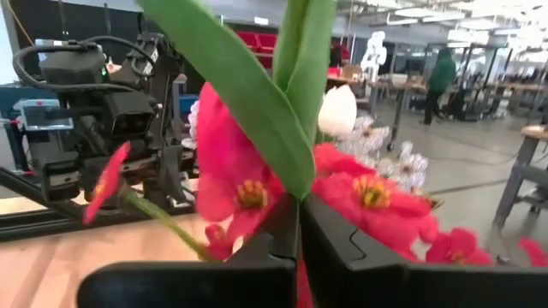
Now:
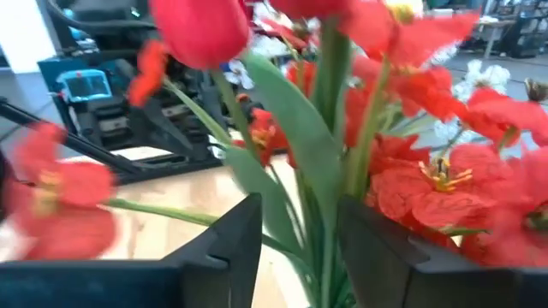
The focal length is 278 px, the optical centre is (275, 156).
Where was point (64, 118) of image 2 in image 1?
[14, 146]
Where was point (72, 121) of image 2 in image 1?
[23, 150]
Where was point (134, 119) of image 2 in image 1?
[87, 175]
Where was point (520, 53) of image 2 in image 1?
[464, 117]
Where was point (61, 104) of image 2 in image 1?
[13, 132]
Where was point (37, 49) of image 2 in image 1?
out of view
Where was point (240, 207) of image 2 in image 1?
on the gripper
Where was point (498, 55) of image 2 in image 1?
[447, 118]
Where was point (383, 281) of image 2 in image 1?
on the gripper
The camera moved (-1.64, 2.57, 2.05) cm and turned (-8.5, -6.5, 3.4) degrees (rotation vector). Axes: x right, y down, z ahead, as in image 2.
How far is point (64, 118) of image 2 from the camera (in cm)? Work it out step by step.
In image 1: (14, 146)
Lens distortion: small
With the camera's turn undone = (14, 146) rotated by (8.5, 6.5, -3.4) degrees = (64, 121)
Disparity in y = 121 - 118 = 3 px, too small to triangulate
Estimated depth ≈ 229.0 cm
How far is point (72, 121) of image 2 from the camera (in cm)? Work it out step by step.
In image 1: (23, 150)
Lens distortion: small
With the camera's turn undone = (23, 150) rotated by (8.5, 6.5, -3.4) degrees = (72, 124)
Disparity in y = 124 - 121 = 3 px, too small to triangulate
Estimated depth ≈ 233.8 cm
